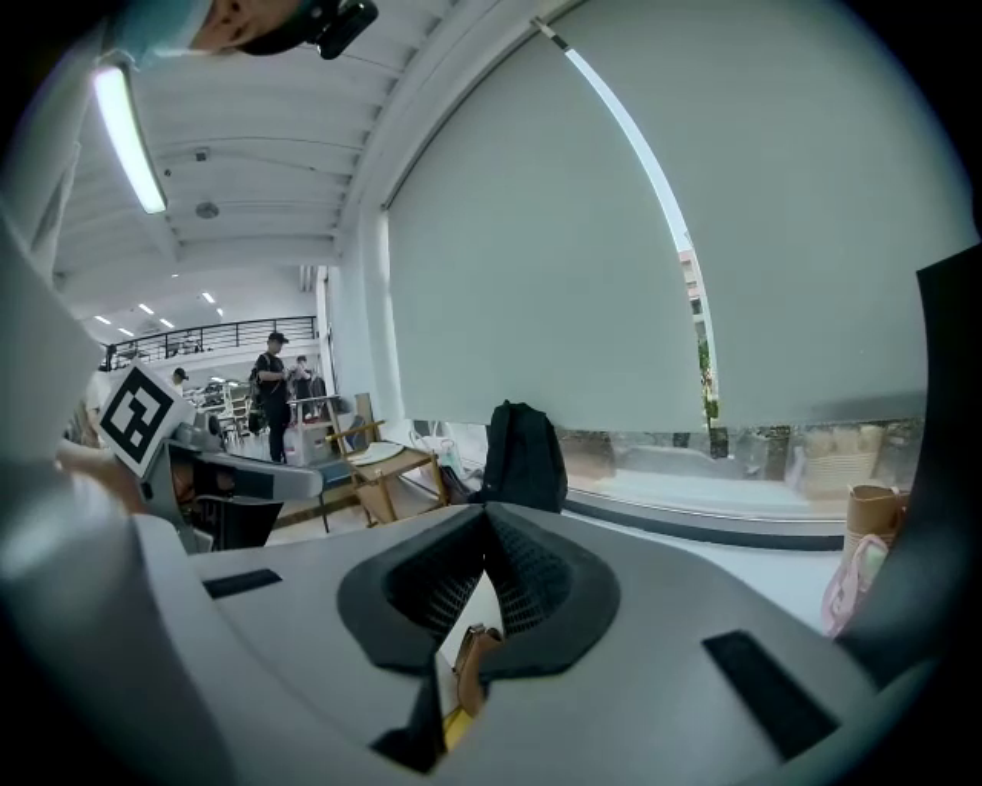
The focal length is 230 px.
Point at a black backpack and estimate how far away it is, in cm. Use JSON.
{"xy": [523, 467], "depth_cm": 77.6}
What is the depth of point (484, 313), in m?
0.94
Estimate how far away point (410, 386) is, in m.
1.53
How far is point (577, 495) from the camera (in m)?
0.87
